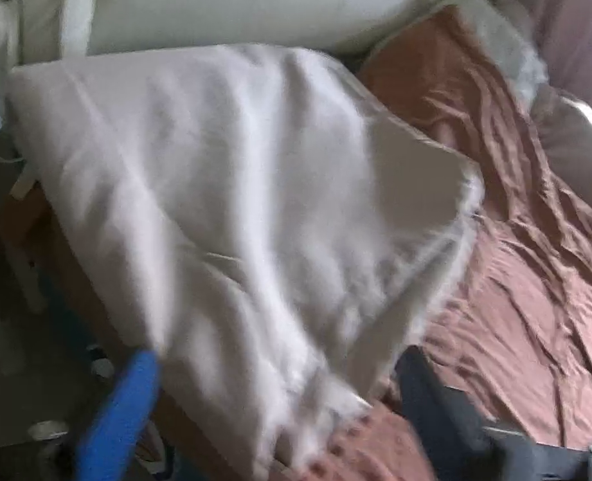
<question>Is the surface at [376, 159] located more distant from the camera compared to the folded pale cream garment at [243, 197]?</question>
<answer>yes</answer>
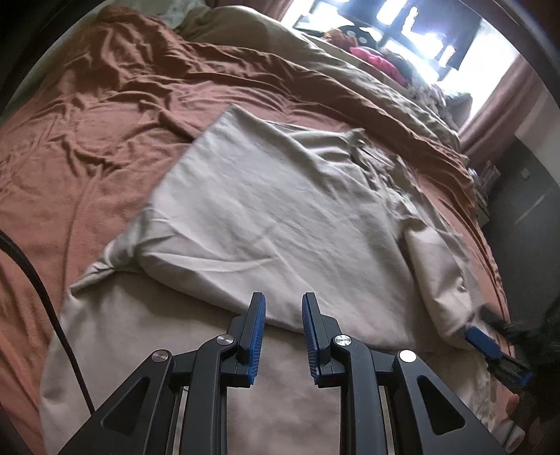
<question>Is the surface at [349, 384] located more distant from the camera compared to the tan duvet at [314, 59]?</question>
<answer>no</answer>
